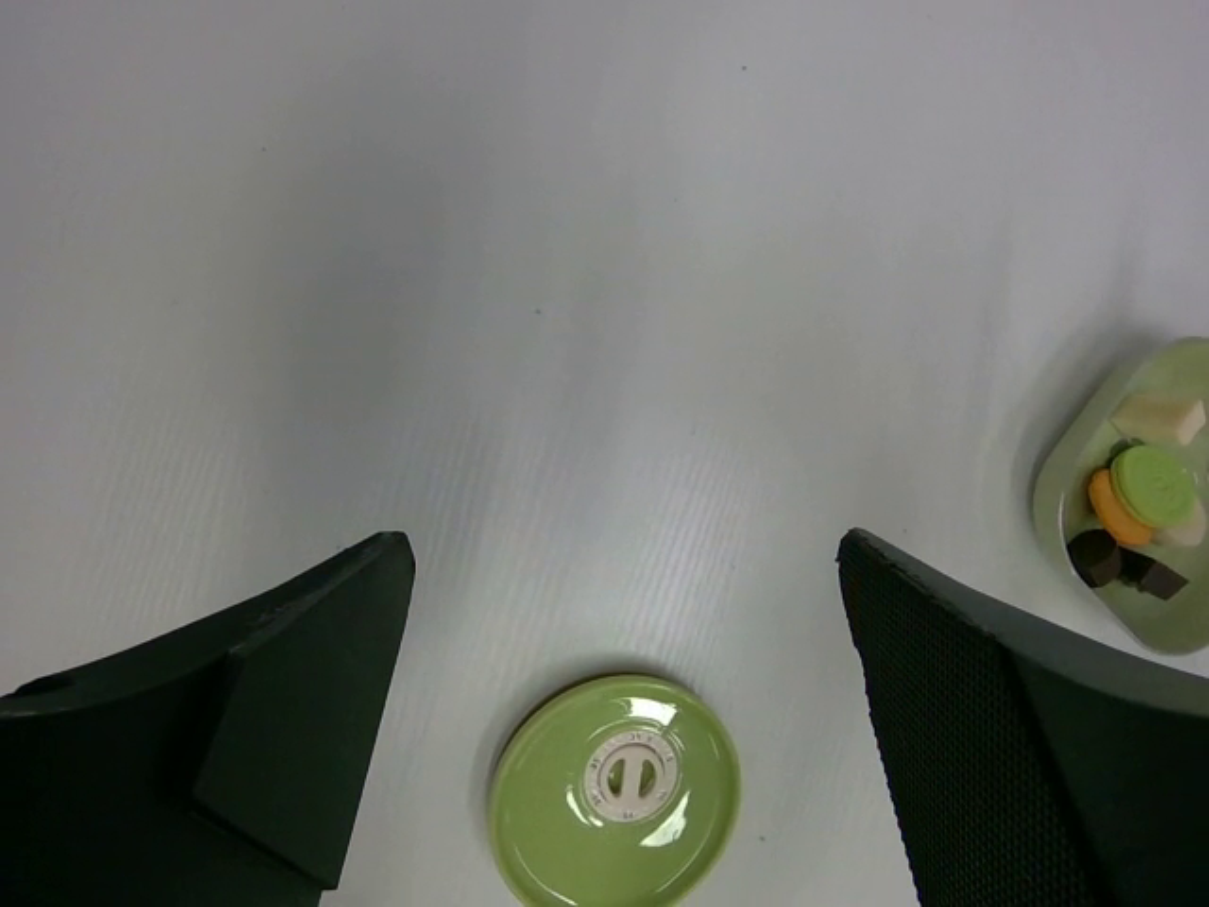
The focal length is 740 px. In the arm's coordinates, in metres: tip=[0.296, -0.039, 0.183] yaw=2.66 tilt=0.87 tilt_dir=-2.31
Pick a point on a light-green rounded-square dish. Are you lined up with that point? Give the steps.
Light-green rounded-square dish: pixel (1174, 628)
Spot straight below the gripper: (508, 483)
Gap right in the picture ≈ 0.349 m
Gap up in the picture ≈ -0.085 m
Picture right, in the arm's axes = (cos(yaw), sin(yaw)) = (cos(2.66), sin(2.66)) = (-0.886, 0.463)
Picture up, in the arm's axes = (-sin(yaw), cos(yaw)) = (-0.463, -0.886)
Move = gap right * picture right + gap up * picture up = 0.349 * (-0.886, 0.463) + (-0.085) * (-0.463, -0.886) = (-0.270, 0.237) m
Goal = tip + move = (0.296, -0.039) + (-0.270, 0.237) = (0.026, 0.198) m
Distance to move = sqrt((-0.270)^2 + 0.237^2) = 0.359 m
Lined up (within 0.02 m)? 0.359 >= 0.02, so no
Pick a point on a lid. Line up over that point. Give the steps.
Lid: pixel (614, 788)
Spot straight below the gripper: (508, 483)
Gap right in the picture ≈ 0.045 m
Gap up in the picture ≈ -0.137 m
Picture right, in the arm's axes = (cos(yaw), sin(yaw)) = (cos(2.66), sin(2.66)) = (-0.886, 0.463)
Picture up, in the arm's axes = (-sin(yaw), cos(yaw)) = (-0.463, -0.886)
Move = gap right * picture right + gap up * picture up = 0.045 * (-0.886, 0.463) + (-0.137) * (-0.463, -0.886) = (0.024, 0.142) m
Goal = tip + move = (0.296, -0.039) + (0.024, 0.142) = (0.320, 0.103) m
Distance to move = sqrt(0.024^2 + 0.142^2) = 0.144 m
Already lined up (within 0.02 m)? 0.144 >= 0.02, so no
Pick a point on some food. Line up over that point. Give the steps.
Food: pixel (1147, 416)
Spot straight below the gripper: (508, 483)
Gap right in the picture ≈ 0.326 m
Gap up in the picture ≈ 0.027 m
Picture right, in the arm's axes = (cos(yaw), sin(yaw)) = (cos(2.66), sin(2.66)) = (-0.886, 0.463)
Picture up, in the arm's axes = (-sin(yaw), cos(yaw)) = (-0.463, -0.886)
Move = gap right * picture right + gap up * picture up = 0.326 * (-0.886, 0.463) + 0.027 * (-0.463, -0.886) = (-0.301, 0.127) m
Goal = tip + move = (0.296, -0.039) + (-0.301, 0.127) = (-0.005, 0.088) m
Distance to move = sqrt((-0.301)^2 + 0.127^2) = 0.327 m
Already lined up (within 0.02 m)? 0.327 >= 0.02, so no
